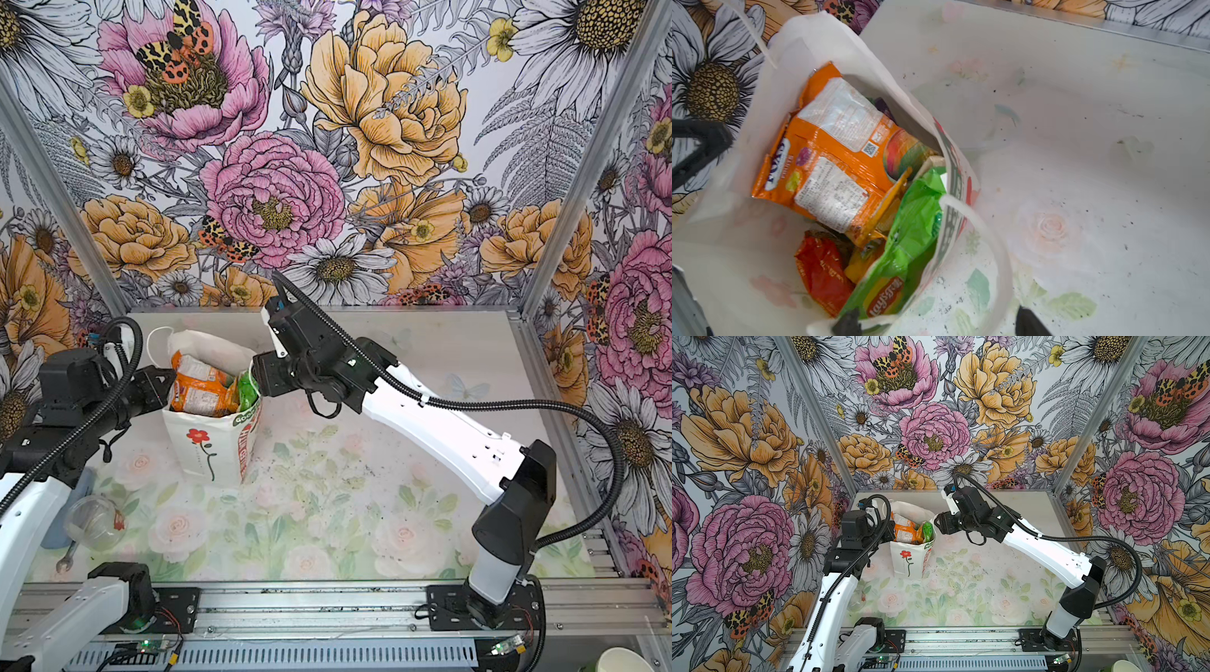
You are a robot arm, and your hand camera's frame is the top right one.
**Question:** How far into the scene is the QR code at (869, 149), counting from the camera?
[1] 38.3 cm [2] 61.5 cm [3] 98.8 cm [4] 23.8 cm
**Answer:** [4]

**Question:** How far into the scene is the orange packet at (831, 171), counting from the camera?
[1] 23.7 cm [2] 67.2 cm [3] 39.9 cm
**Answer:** [1]

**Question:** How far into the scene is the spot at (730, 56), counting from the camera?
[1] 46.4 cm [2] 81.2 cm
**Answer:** [1]

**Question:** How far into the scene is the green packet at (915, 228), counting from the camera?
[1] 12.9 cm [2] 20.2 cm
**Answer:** [2]

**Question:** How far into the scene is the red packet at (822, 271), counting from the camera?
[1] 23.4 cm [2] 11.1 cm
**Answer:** [1]

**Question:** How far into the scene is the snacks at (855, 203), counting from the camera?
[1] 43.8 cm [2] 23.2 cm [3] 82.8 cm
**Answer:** [2]

